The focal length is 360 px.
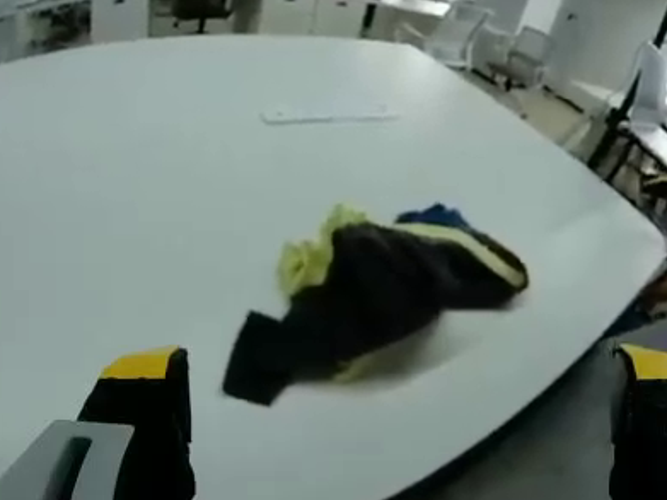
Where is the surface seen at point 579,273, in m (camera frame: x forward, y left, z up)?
(0.460, -0.369, -0.048)

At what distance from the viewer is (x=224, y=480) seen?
0.235m

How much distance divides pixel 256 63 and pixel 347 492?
35.12 inches

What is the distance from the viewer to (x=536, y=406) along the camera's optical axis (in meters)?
0.330

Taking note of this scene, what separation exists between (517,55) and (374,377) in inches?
150.21

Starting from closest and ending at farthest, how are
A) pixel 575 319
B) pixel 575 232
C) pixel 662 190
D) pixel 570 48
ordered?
1. pixel 662 190
2. pixel 575 319
3. pixel 575 232
4. pixel 570 48

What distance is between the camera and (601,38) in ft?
10.463

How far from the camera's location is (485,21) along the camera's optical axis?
205.4 cm

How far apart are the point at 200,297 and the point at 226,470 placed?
0.563ft

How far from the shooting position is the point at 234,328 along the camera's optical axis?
1.100ft

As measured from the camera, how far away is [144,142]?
0.511 meters

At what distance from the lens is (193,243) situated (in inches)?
15.68

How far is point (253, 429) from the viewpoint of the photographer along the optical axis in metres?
0.271

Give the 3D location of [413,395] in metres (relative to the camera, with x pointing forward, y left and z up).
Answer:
(0.314, -0.069, -0.137)

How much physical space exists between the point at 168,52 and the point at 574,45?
16.975 ft

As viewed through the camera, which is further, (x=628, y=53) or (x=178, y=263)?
(x=628, y=53)

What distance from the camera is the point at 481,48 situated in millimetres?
3114

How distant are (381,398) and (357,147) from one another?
16.91 inches

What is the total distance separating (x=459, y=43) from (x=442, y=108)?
6.295 feet

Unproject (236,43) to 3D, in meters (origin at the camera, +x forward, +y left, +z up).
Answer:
(0.915, 0.311, 0.586)

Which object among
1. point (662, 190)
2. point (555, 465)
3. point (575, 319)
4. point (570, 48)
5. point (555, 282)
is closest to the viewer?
point (555, 465)

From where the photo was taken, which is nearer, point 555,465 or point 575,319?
point 555,465
